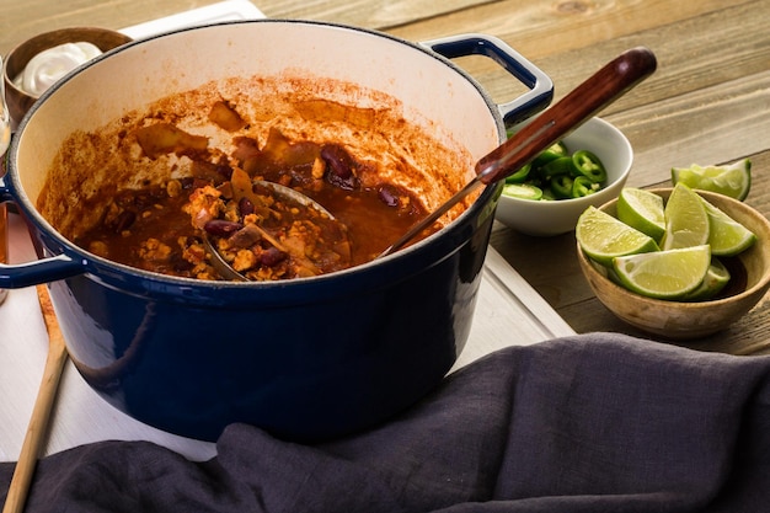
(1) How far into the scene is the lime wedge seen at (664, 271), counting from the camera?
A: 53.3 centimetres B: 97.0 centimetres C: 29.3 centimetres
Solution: B
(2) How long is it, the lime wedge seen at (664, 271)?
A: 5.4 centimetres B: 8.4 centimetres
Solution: A
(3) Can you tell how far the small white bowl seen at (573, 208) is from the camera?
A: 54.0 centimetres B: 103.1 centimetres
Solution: B
